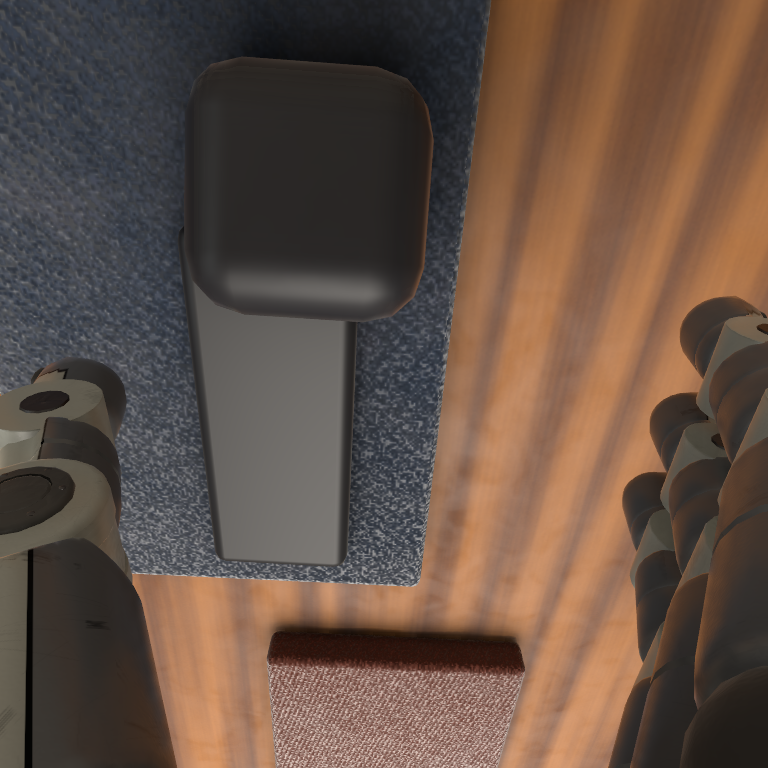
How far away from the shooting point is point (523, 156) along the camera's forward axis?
25.0 centimetres

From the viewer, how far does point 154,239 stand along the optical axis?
237mm

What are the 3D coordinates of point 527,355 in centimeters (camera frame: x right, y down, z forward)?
(8.3, -1.7, 29.9)

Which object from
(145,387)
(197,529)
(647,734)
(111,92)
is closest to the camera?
(647,734)

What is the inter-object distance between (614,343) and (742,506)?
24.4 centimetres

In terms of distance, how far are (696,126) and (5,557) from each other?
0.301m

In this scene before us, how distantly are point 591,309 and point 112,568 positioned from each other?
0.870 feet

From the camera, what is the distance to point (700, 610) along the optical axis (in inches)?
3.43

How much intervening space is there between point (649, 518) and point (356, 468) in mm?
174

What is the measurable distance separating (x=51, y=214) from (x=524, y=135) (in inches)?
8.69

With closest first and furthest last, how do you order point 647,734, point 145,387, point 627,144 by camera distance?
point 647,734, point 627,144, point 145,387

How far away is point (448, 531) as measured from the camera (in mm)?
363

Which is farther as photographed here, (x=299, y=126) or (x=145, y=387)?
(x=145, y=387)

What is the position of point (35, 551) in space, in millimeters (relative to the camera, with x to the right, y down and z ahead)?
(-56, 27, 83)

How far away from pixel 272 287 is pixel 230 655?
1.223 ft

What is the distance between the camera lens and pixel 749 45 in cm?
22.8

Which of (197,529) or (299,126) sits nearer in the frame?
(299,126)

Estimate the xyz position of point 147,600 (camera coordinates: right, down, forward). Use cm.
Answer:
(-18.3, 16.8, 40.1)

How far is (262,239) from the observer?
6.84 inches

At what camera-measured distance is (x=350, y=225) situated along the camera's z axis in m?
0.173

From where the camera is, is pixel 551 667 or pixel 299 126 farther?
pixel 551 667

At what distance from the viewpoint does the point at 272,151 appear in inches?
6.67

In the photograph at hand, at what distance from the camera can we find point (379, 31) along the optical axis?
19.9 cm
